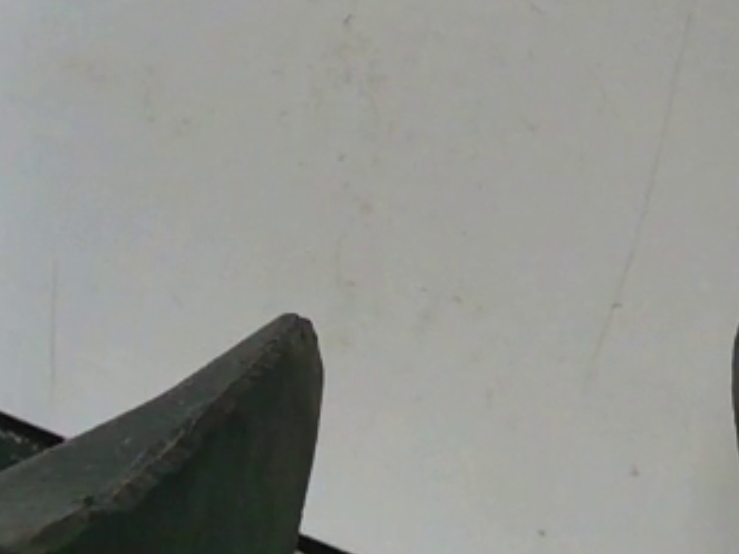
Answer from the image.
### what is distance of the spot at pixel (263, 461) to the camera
12.4cm

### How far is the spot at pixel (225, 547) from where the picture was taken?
11.2cm

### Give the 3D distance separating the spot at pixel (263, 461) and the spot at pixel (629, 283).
30.7cm

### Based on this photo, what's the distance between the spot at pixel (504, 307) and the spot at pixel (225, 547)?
32.4cm

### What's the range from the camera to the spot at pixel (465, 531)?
42.7cm

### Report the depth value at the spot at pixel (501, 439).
42.4cm

